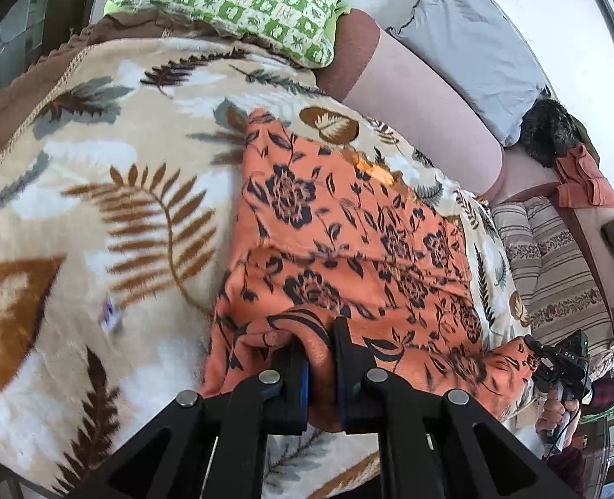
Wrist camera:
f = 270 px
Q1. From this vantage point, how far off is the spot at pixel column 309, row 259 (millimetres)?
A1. 274

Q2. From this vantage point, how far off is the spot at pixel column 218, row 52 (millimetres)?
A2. 351

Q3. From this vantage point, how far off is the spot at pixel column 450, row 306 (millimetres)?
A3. 383

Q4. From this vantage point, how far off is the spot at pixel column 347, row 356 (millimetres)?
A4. 92

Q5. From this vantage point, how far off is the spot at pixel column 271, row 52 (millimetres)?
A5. 410

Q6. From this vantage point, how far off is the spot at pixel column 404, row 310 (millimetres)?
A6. 328

